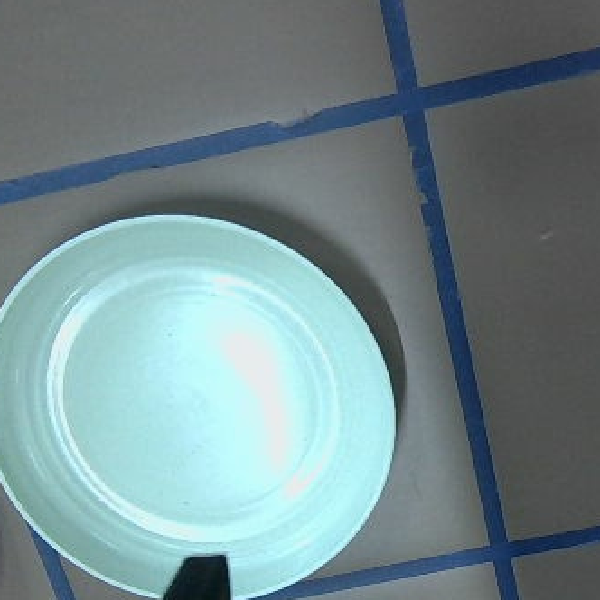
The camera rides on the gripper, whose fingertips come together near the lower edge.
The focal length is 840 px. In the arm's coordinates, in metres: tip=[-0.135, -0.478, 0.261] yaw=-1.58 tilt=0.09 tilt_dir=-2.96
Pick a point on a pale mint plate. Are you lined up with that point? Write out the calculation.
Pale mint plate: at (185, 391)
Going straight down, the gripper lands at: (447, 287)
Gap right in the image ≈ -0.131 m
Gap up in the image ≈ -0.047 m
Image right, in the arm's axes = (cos(yaw), sin(yaw)) = (cos(-1.58), sin(-1.58)) = (-0.009, -1.000)
Image up, in the arm's axes = (-sin(yaw), cos(yaw)) = (1.000, -0.009)
Move = gap right · image right + gap up · image up = -0.131 · (-0.009, -1.000) + (-0.047) · (1.000, -0.009) = (-0.046, 0.131) m
New position = tip + move = (-0.135, -0.478) + (-0.046, 0.131) = (-0.181, -0.347) m
Length of the move = √((-0.046)² + 0.131²) = 0.139 m
Lined up (within 0.02 m)? 0.139 ≥ 0.02, so no
